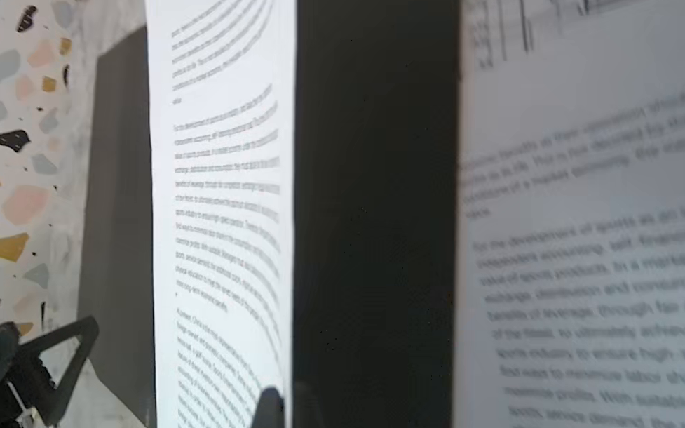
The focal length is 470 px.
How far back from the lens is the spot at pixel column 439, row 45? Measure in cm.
18.6 centimetres
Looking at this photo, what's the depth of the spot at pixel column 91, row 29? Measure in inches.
21.3 inches
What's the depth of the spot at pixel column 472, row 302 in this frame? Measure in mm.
182 millimetres
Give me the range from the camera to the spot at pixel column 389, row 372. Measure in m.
0.208 metres
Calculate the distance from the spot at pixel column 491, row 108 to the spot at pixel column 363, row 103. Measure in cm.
6.2 centimetres
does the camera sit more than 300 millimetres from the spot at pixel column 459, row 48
no
